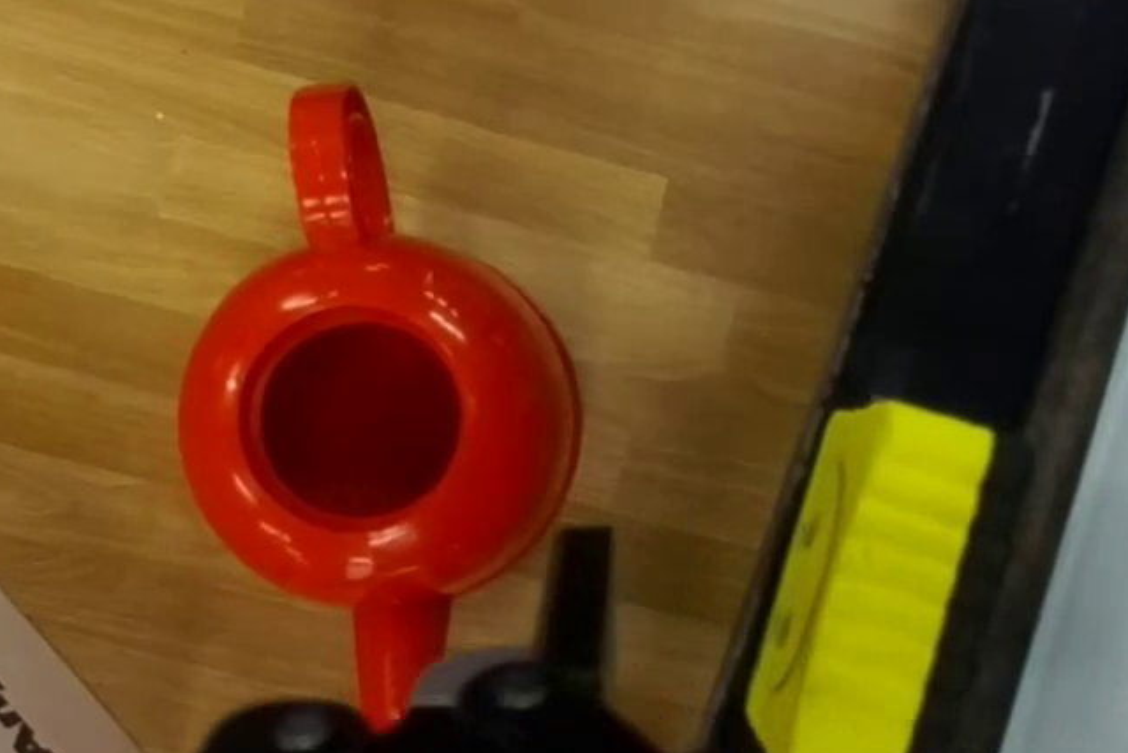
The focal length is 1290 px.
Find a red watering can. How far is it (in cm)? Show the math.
Position in the image: (520, 441)
Endpoints: (206, 523), (501, 277)
Apparent span = √((501 − 206)² + (523 − 277)²) = 384 px
True span ≈ 10.0 cm
Distance from the camera = focal length × true span / apparent span = 1290 × 10.0 / 384 = 33.6 cm
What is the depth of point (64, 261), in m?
0.410
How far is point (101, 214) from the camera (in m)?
0.411
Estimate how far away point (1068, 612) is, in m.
0.209
